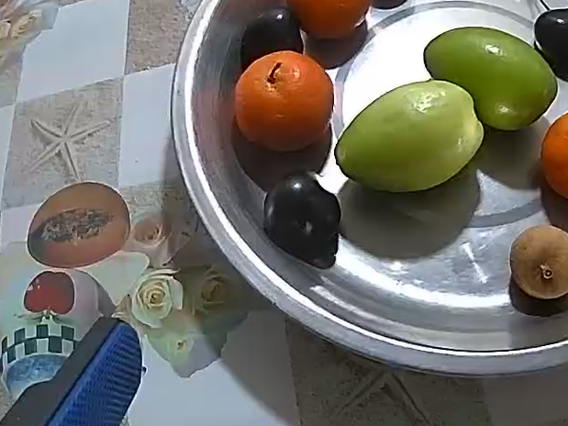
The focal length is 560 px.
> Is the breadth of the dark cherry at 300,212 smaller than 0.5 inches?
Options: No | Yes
No
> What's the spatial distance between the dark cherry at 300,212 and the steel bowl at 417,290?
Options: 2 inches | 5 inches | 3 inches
2 inches
